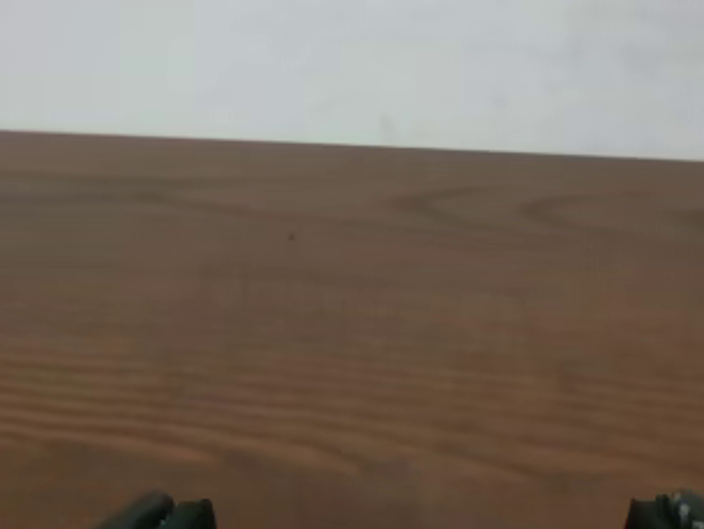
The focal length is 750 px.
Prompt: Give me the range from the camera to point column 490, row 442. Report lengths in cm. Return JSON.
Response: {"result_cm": 33.5}

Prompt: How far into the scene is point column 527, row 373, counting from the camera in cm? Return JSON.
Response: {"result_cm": 37.5}

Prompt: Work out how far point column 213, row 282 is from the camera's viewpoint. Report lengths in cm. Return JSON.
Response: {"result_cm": 45.5}

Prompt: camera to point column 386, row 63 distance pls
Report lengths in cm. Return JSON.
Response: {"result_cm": 58.6}

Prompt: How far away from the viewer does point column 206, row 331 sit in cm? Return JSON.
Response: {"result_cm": 41.4}

